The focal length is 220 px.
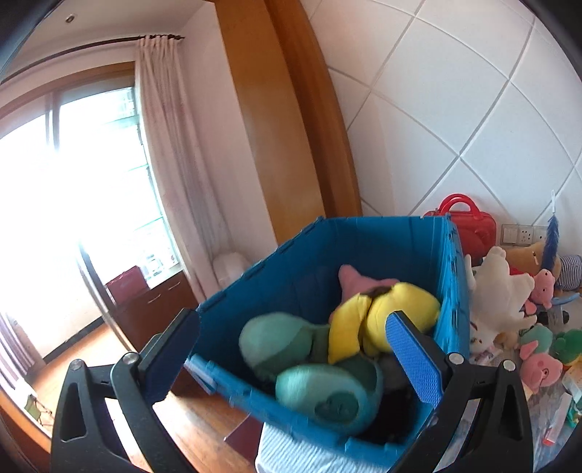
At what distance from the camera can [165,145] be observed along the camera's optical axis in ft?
3.403

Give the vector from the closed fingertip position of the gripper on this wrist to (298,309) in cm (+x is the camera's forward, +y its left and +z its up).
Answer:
(43.6, -2.2, -12.8)

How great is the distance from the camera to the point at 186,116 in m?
1.176

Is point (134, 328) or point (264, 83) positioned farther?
point (134, 328)

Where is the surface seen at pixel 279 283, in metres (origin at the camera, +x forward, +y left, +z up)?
(0.519, 0.026, -0.086)

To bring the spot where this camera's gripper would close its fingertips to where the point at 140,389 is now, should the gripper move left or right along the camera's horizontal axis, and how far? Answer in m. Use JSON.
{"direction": "left", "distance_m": 0.052}

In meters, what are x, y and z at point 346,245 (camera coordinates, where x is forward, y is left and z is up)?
(0.697, -0.178, 0.005)

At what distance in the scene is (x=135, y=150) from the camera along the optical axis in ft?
3.708

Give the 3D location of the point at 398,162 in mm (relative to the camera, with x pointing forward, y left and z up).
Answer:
(745, -417, 323)

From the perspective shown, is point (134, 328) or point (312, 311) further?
point (134, 328)

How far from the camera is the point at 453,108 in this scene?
51.8 cm

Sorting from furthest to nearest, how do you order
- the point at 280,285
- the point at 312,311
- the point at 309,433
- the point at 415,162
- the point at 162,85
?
1. the point at 162,85
2. the point at 415,162
3. the point at 312,311
4. the point at 280,285
5. the point at 309,433

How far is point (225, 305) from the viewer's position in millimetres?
400

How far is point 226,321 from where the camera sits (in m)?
0.396

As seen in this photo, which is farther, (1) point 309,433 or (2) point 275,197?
(2) point 275,197

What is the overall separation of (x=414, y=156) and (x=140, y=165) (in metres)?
1.558

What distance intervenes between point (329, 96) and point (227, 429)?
1.744 metres

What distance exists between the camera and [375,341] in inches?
13.27

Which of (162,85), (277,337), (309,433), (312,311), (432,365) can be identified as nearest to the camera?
(432,365)

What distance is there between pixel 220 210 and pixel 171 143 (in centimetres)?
59.3

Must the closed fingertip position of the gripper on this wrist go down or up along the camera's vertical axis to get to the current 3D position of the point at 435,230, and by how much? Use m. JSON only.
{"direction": "up", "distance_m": 0.077}

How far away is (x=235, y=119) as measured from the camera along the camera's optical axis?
1.123 m

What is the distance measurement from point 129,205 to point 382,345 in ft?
4.986

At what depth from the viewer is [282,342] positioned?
323mm

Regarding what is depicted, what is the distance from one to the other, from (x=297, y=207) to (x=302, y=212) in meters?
0.033

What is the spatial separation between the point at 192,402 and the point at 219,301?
138.8 centimetres

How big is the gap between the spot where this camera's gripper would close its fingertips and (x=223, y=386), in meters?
0.179
